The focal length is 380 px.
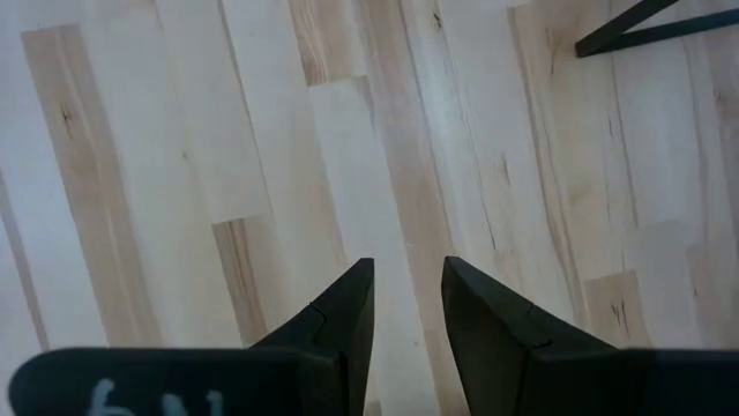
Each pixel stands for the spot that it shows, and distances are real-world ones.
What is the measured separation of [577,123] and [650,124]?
0.057m

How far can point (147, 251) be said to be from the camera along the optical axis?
26.2 cm

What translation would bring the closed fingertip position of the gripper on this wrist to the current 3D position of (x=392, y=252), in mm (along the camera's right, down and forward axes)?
(4, 10, 164)

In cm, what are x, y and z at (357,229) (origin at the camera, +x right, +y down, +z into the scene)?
(-1.0, 1.2, 27.1)

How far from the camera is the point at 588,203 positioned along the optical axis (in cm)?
28.1

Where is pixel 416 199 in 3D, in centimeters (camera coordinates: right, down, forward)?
(3.2, -0.9, 27.3)

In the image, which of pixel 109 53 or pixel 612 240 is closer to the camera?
pixel 109 53

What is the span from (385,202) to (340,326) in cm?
20.7

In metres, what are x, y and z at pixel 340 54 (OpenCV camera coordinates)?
(-0.022, -0.111, 0.265)

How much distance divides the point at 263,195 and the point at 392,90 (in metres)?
0.117

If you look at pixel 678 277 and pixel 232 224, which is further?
pixel 678 277

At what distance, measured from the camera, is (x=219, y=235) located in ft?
0.870

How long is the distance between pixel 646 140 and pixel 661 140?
0.039 feet

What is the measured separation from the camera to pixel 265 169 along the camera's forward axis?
0.869ft

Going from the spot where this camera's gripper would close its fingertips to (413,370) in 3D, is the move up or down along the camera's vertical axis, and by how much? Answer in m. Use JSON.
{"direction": "down", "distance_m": 0.098}

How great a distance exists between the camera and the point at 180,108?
10.22 inches

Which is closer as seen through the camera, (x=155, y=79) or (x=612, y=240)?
(x=155, y=79)

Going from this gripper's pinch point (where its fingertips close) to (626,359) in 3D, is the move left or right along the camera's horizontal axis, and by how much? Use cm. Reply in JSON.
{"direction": "right", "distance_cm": 1.6}

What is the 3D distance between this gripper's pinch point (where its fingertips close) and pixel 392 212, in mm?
164

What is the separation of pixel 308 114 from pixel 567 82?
0.625ft

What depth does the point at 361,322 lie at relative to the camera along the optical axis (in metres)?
0.075

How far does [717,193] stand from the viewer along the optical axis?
0.286 meters

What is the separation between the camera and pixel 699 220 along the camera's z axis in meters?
0.286

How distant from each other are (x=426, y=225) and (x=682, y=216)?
199mm

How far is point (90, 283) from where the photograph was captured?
0.261m
